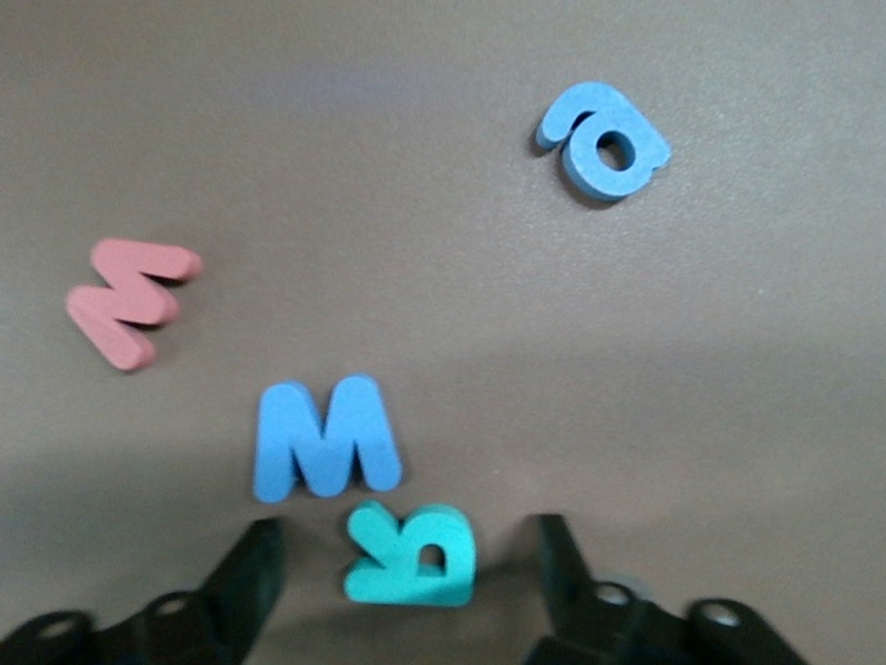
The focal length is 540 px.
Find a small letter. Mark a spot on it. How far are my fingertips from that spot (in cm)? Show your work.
Where the fingertips would meet: at (410, 529), depth ≈ 16.4 cm
Small letter: at (604, 140), depth ≈ 14.9 cm
Ahead = object depth − fingertip depth = 14.9 − 16.4 = -1.5 cm
Right of the fingertips ≈ 5.5 cm
Down from the fingertips ≈ -11.4 cm
Distance = √(ahead² + right² + down²) = √((-1.5)² + 5.5² + (-11.4)²) = 12.7 cm
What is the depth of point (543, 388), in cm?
15.1
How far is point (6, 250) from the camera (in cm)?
14.8
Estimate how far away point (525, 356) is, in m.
0.15
